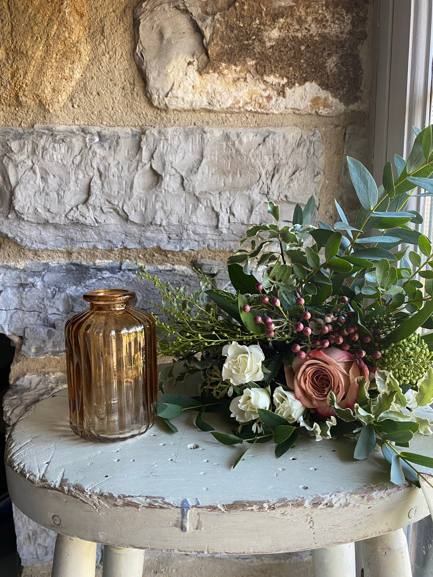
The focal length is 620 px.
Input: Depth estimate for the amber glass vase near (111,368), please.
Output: It's roughly 44.2 cm from the lens.
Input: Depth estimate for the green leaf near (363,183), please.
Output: It's roughly 43.0 cm from the lens.
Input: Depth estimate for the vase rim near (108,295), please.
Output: It's roughly 44.1 cm from the lens.
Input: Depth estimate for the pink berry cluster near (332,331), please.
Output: It's roughly 45.1 cm from the lens.
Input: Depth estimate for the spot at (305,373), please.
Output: It's roughly 43.2 cm from the lens.
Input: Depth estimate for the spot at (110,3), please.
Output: It's roughly 59.3 cm from the lens.
